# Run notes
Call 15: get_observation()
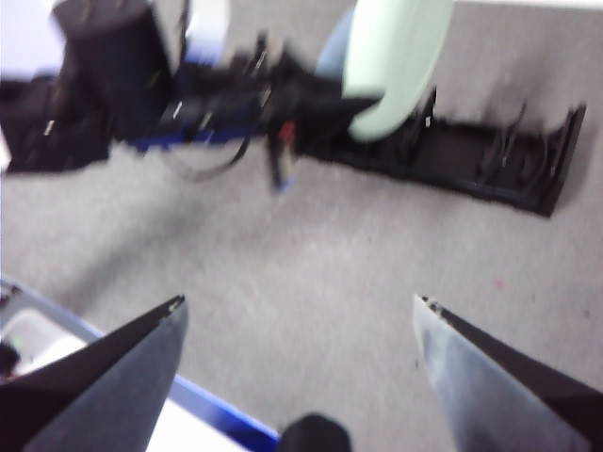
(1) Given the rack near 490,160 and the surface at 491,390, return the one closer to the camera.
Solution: the surface at 491,390
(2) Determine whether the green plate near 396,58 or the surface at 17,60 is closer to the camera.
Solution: the green plate near 396,58
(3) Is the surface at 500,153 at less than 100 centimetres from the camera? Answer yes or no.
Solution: yes
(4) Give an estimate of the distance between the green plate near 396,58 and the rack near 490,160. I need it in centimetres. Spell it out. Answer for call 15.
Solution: twenty-five centimetres
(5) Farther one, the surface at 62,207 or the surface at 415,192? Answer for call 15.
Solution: the surface at 62,207
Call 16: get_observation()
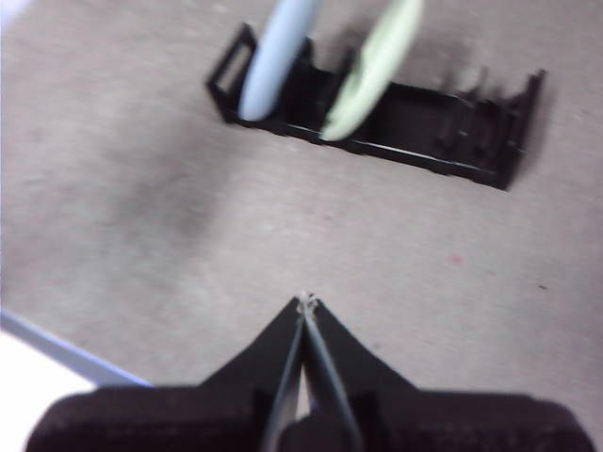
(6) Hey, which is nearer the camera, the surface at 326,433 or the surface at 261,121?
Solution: the surface at 326,433
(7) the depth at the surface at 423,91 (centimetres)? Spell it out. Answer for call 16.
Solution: fifty-seven centimetres
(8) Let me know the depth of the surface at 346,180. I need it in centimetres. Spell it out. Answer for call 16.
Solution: fifty-five centimetres
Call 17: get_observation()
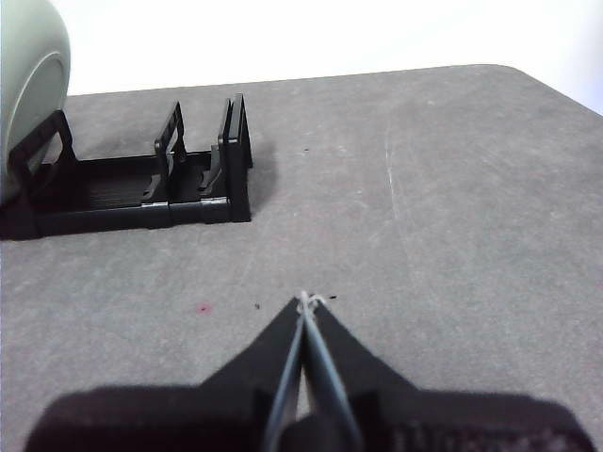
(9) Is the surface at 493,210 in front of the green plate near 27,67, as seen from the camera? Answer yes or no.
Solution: no
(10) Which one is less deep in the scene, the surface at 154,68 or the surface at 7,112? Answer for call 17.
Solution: the surface at 7,112
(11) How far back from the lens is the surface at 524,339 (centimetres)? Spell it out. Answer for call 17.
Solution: twenty-six centimetres
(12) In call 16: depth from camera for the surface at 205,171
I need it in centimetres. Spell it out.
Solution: fifty-nine centimetres
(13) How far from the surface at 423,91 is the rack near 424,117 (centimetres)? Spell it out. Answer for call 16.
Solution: three centimetres
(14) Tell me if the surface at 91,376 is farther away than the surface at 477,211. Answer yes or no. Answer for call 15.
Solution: no
